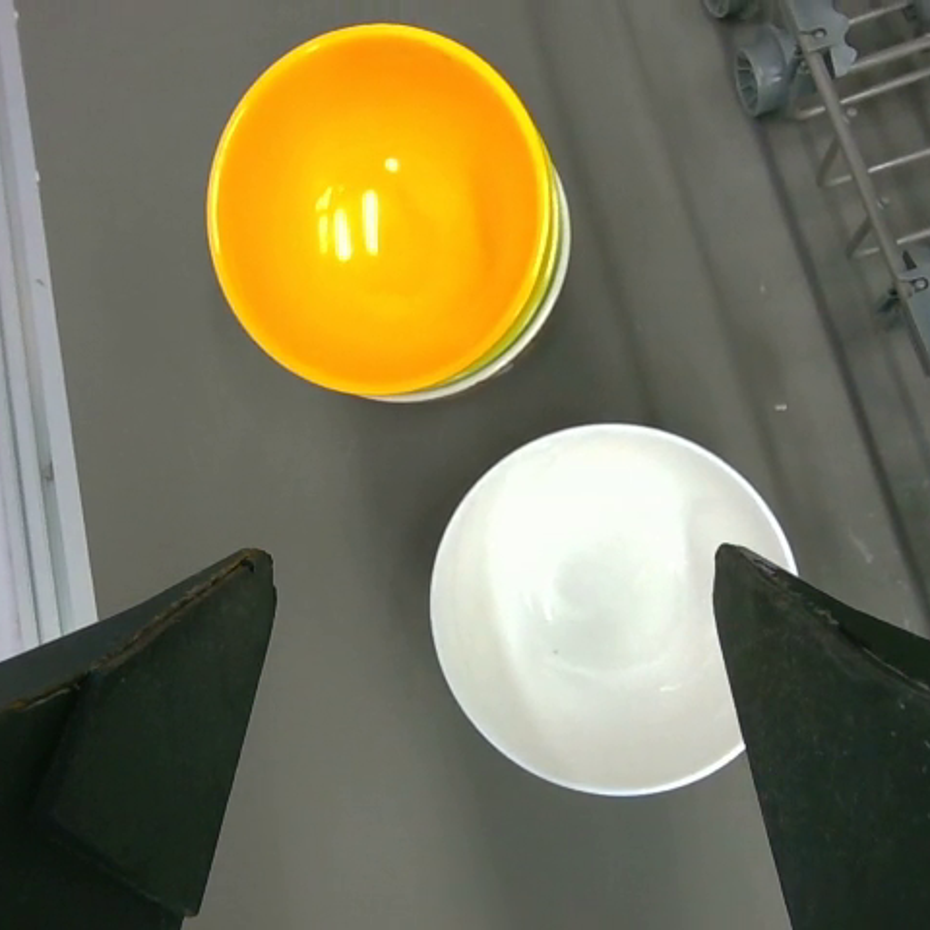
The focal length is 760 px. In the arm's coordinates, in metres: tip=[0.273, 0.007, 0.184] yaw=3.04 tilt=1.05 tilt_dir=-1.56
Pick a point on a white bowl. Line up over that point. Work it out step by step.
White bowl: at (576, 560)
Going straight down, the gripper lands at: (572, 579)
Error right in the picture ≈ 0.002 m
Error up in the picture ≈ 0.007 m
Picture right, in the arm's axes = (cos(yaw), sin(yaw)) = (cos(3.04), sin(3.04)) = (-0.995, 0.101)
Picture up, in the arm's axes = (-sin(yaw), cos(yaw)) = (-0.101, -0.995)
Move = error right * picture right + error up * picture up = 0.002 * (-0.995, 0.101) + 0.007 * (-0.101, -0.995) = (-0.003, -0.007) m
Target = tip + move = (0.273, 0.007) + (-0.003, -0.007) = (0.270, 0.000) m
Distance to move = sqrt((-0.003)^2 + (-0.007)^2) = 0.008 m
Already lined up (within 0.02 m)? 0.008 < 0.02, so yes
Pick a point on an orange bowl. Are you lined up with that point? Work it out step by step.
Orange bowl: at (382, 183)
Going straight down, the gripper lands at: (572, 579)
Error right in the picture ≈ -0.054 m
Error up in the picture ≈ 0.133 m
Picture right, in the arm's axes = (cos(yaw), sin(yaw)) = (cos(3.04), sin(3.04)) = (-0.995, 0.101)
Picture up, in the arm's axes = (-sin(yaw), cos(yaw)) = (-0.101, -0.995)
Move = error right * picture right + error up * picture up = -0.054 * (-0.995, 0.101) + 0.133 * (-0.101, -0.995) = (0.040, -0.138) m
Target = tip + move = (0.273, 0.007) + (0.040, -0.138) = (0.313, -0.131) m
Distance to move = sqrt(0.040^2 + (-0.138)^2) = 0.144 m
Lined up (within 0.02 m)? 0.144 >= 0.02, so no
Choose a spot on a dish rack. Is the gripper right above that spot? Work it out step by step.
Dish rack: at (868, 92)
Going straight down, the gripper lands at: (572, 579)
Error right in the picture ≈ 0.125 m
Error up in the picture ≈ 0.194 m
Picture right, in the arm's axes = (cos(yaw), sin(yaw)) = (cos(3.04), sin(3.04)) = (-0.995, 0.101)
Picture up, in the arm's axes = (-sin(yaw), cos(yaw)) = (-0.101, -0.995)
Move = error right * picture right + error up * picture up = 0.125 * (-0.995, 0.101) + 0.194 * (-0.101, -0.995) = (-0.144, -0.180) m
Target = tip + move = (0.273, 0.007) + (-0.144, -0.180) = (0.129, -0.173) m
Distance to move = sqrt((-0.144)^2 + (-0.180)^2) = 0.231 m
Lined up (within 0.02 m)? 0.231 >= 0.02, so no
